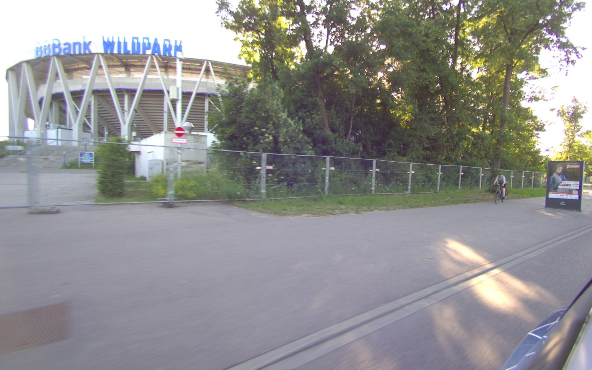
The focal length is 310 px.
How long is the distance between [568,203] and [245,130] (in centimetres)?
1635

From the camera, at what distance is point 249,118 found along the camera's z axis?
13.8 m

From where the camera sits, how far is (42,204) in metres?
9.79

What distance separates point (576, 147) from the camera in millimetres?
70110

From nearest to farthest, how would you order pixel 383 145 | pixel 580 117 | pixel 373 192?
1. pixel 373 192
2. pixel 383 145
3. pixel 580 117

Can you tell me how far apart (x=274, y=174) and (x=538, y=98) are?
34.6 m

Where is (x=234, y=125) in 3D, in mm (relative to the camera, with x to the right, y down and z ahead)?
(-2630, -2476, 13998)

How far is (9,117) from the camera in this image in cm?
7165

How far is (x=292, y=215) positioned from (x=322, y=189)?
5590 millimetres

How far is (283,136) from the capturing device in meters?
13.2

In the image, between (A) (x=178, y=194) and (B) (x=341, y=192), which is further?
(B) (x=341, y=192)

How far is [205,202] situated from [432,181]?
17170mm

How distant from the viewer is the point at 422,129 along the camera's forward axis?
77.3 feet

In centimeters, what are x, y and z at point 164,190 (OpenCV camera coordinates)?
(-469, 32, 1122)

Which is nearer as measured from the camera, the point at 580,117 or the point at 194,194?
the point at 194,194

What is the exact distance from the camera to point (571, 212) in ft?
44.1

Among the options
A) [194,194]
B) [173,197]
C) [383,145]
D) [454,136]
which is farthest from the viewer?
[454,136]

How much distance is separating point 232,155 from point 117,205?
17.5ft

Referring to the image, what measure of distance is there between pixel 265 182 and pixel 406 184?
423 inches

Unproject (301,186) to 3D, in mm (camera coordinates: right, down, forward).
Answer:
(430, 219, 14073)

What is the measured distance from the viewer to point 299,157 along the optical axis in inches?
578

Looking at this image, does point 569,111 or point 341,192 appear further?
point 569,111

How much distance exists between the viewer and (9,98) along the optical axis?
7053 cm
